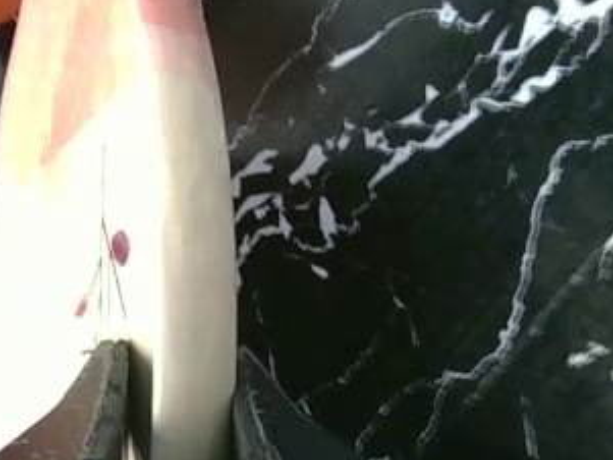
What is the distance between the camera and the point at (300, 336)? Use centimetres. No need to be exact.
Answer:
24 centimeters
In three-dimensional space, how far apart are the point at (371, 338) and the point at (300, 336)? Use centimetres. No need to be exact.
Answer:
2 centimeters
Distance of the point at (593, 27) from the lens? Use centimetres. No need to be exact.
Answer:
23 centimeters
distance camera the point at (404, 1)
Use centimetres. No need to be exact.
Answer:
26 centimeters
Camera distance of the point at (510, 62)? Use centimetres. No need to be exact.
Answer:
24 centimeters
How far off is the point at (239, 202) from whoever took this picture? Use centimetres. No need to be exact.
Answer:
27 centimeters
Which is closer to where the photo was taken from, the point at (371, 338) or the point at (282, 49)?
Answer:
the point at (371, 338)
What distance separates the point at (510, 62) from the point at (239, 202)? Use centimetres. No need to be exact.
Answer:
9 centimeters
